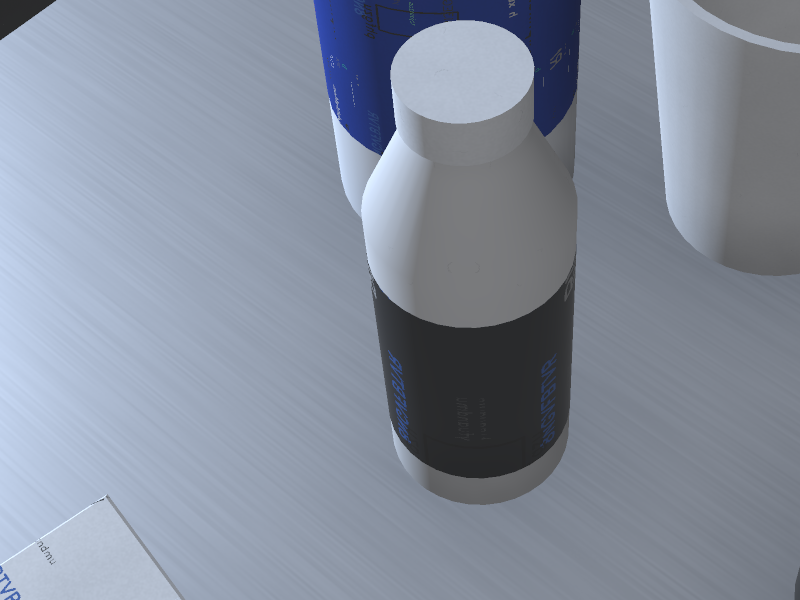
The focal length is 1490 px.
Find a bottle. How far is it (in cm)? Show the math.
Pixel: (472, 268)
Endpoints: (367, 259), (575, 265)
Size in pixels = √((575 - 367)² + (265 - 259)²) = 208 px
Actual size ≈ 4.9 cm
Distance from the camera = focal length · actual size / size in pixels = 1490 · 4.9 / 208 = 35.1 cm
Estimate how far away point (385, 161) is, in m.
0.33
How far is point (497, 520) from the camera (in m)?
0.41
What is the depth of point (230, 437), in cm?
42.8
